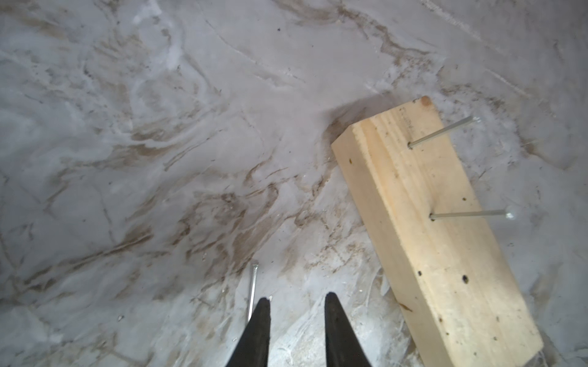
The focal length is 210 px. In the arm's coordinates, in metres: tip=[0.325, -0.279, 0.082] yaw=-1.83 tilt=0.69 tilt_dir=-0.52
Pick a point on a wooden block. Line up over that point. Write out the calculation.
Wooden block: at (468, 319)
Where the gripper would land: (272, 278)
Error right in the image ≈ 0.134 m
Error up in the image ≈ -0.024 m
Image right, in the arm's axes = (cos(yaw), sin(yaw)) = (cos(-1.83), sin(-1.83)) = (-0.256, -0.967)
Image up, in the arm's axes = (-sin(yaw), cos(yaw)) = (0.967, -0.256)
Move = error right × image right + error up × image up = 0.134 × (-0.256, -0.967) + (-0.024) × (0.967, -0.256) = (-0.058, -0.123) m
Target = tip + move = (0.325, -0.279) + (-0.058, -0.123) = (0.267, -0.402) m
Distance to move = √((-0.058)² + (-0.123)²) = 0.136 m
Already lined up (within 0.02 m)? 0.136 ≥ 0.02, so no
